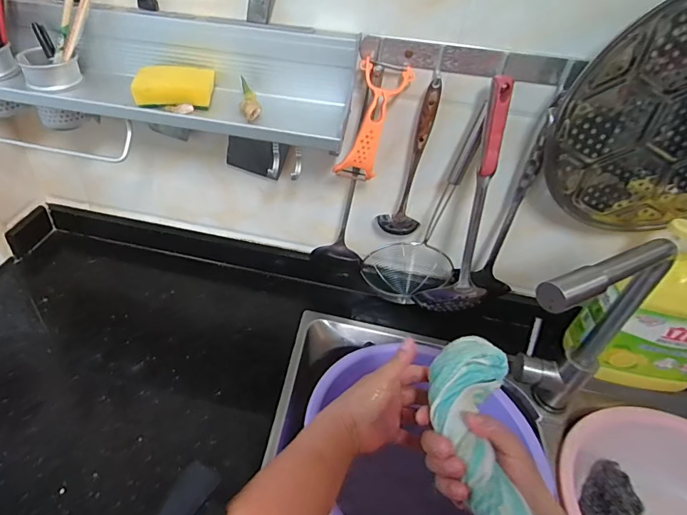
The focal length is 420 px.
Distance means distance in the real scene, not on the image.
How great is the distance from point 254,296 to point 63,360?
1.039ft

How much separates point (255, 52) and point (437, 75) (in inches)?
9.44

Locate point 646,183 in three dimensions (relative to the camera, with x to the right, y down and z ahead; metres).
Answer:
(0.391, -0.100, 0.592)

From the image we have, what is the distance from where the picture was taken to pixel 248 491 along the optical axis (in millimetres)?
351

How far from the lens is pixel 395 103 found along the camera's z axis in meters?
0.595

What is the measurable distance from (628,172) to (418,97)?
28.6 cm

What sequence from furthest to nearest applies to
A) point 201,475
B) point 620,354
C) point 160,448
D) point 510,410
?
point 620,354 > point 510,410 > point 160,448 > point 201,475

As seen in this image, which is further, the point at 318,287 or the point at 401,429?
the point at 318,287

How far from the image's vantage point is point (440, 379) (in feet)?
1.476

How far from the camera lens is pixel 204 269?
2.679 ft

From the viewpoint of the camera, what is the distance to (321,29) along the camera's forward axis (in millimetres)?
528

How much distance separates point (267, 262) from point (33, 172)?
0.481 meters

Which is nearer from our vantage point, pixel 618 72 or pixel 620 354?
pixel 618 72

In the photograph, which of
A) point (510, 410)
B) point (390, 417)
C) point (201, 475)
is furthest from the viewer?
point (510, 410)

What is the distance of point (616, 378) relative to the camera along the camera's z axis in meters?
0.719

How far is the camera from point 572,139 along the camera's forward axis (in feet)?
1.770

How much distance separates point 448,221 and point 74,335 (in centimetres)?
63.3

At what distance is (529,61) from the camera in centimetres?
52.9

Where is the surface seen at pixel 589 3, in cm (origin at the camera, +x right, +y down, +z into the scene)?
(28.8, -30.2, 51.2)

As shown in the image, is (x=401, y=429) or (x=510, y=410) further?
(x=510, y=410)

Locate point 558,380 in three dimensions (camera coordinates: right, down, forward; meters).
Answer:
(0.307, 0.177, 0.666)

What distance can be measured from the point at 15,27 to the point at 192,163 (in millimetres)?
310

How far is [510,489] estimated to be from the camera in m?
0.384
